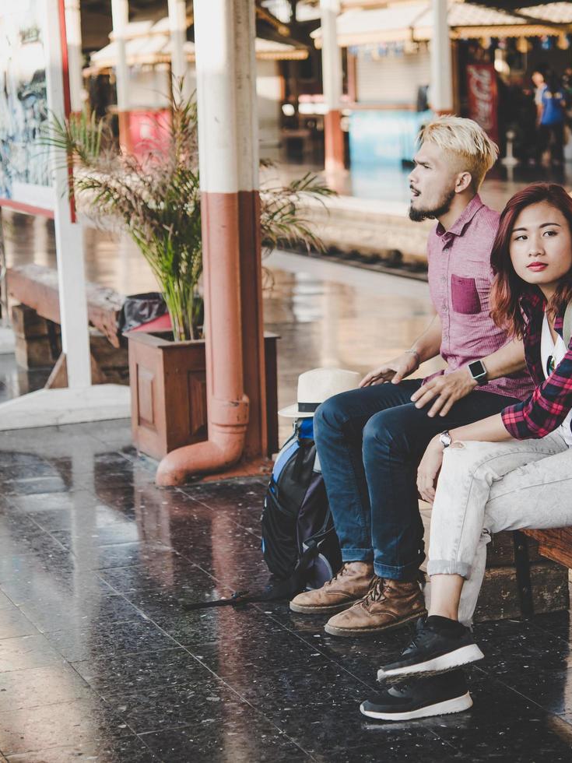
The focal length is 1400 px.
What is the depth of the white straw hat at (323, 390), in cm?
402.7
